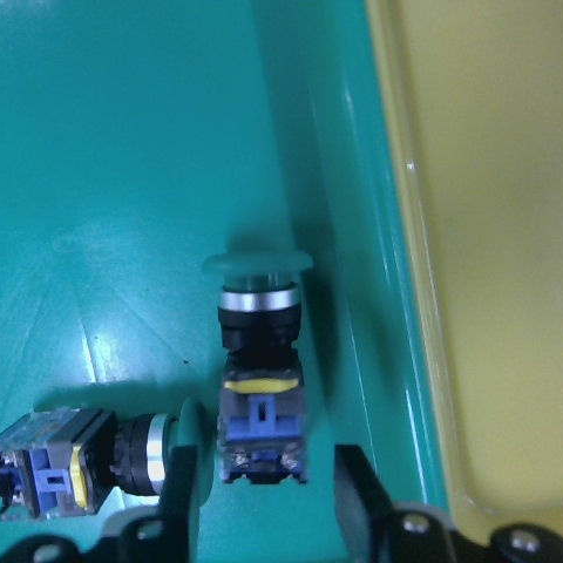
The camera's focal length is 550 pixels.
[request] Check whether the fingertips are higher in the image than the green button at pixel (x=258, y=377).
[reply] nope
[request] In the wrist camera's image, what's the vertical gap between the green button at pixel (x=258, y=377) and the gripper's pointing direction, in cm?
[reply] up 2.4
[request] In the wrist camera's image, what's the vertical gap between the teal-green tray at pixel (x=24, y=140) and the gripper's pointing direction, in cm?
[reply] up 10.7
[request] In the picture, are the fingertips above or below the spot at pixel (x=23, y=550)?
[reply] above
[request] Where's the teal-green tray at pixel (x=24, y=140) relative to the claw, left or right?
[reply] left
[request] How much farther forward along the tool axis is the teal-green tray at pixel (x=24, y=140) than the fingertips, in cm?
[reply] 7.0
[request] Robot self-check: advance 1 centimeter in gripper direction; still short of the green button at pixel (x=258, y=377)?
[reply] yep
